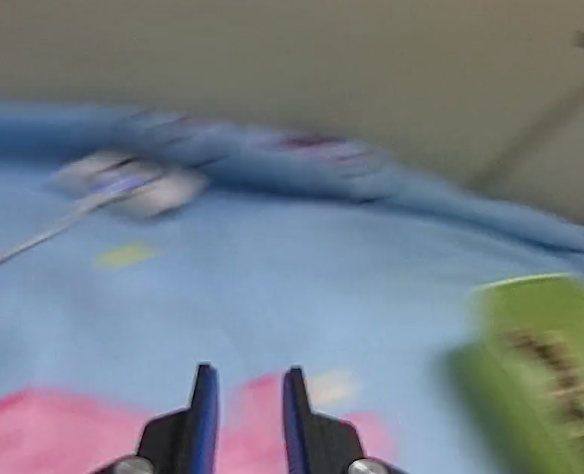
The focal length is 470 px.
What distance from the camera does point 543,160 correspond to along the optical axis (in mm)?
476

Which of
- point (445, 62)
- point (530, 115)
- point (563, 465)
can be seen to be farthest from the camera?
point (530, 115)

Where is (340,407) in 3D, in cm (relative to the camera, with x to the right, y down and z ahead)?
(2.8, 9.5, 24.9)

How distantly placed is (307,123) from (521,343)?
0.256 meters

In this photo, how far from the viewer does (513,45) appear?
0.386 metres

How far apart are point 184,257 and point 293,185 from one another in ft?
0.413

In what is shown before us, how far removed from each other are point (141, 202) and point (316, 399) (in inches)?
7.46

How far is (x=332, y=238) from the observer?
37.7 centimetres

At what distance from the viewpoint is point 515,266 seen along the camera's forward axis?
1.441 ft

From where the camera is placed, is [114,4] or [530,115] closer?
[114,4]

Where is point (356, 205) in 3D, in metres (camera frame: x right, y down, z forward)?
(0.057, -0.028, 0.411)

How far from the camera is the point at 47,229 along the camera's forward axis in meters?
0.286

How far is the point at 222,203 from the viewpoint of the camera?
37.3 centimetres

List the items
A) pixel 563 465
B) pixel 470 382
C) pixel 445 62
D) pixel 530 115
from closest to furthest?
pixel 563 465 < pixel 470 382 < pixel 445 62 < pixel 530 115

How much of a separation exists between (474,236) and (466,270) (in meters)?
0.052

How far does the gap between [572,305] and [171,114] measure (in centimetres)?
38.5

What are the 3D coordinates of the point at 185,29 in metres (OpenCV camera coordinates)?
(-0.079, -0.163, 0.332)

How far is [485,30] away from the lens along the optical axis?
0.373 meters

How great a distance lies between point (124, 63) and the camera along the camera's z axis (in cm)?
33.7

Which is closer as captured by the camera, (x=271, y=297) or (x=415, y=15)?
(x=271, y=297)

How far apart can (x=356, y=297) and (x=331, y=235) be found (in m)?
0.066

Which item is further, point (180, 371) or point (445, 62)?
point (445, 62)

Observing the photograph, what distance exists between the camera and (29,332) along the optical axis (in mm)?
222
